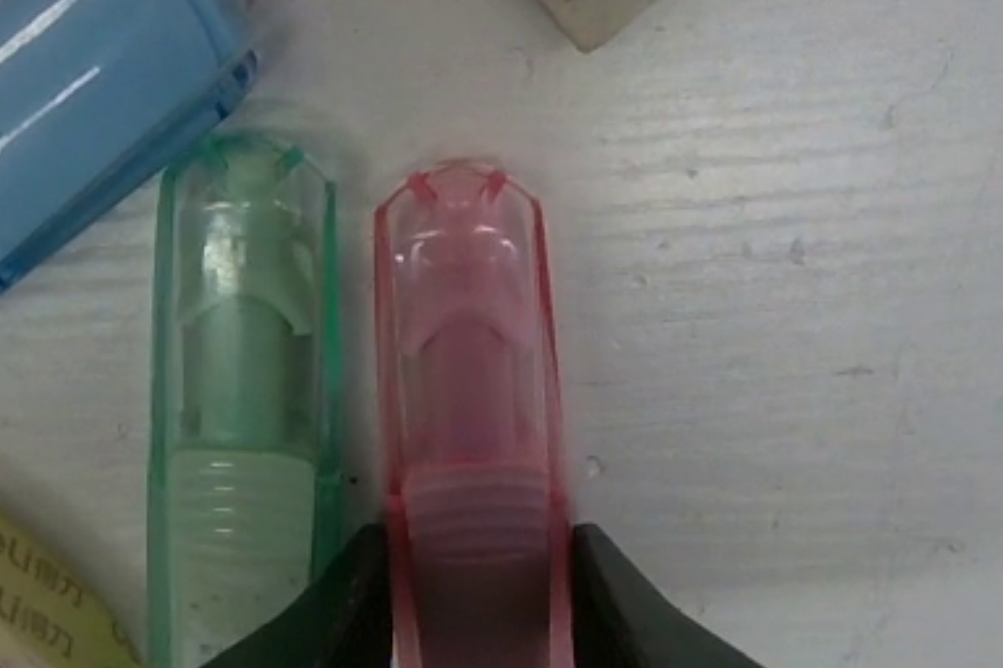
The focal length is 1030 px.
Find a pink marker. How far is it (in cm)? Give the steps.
Pixel: (467, 357)
Edges: (386, 456), (561, 445)
Size in pixels = √((561 − 386)² + (456 − 445)²) = 175 px
Physical size ≈ 2.3 cm
Depth = focal length × physical size / size in pixels = 1030 × 2.3 / 175 = 13.5 cm
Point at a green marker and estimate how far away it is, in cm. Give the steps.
Pixel: (247, 475)
Edges: (153, 409), (336, 409)
Size in pixels = 336 − 153 = 183 px
Physical size ≈ 2.3 cm
Depth = focal length × physical size / size in pixels = 1030 × 2.3 / 183 = 12.9 cm
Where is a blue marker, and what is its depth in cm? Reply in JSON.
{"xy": [90, 53], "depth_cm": 10.5}
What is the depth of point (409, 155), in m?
0.126
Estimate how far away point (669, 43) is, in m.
0.122
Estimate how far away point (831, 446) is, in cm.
14.9
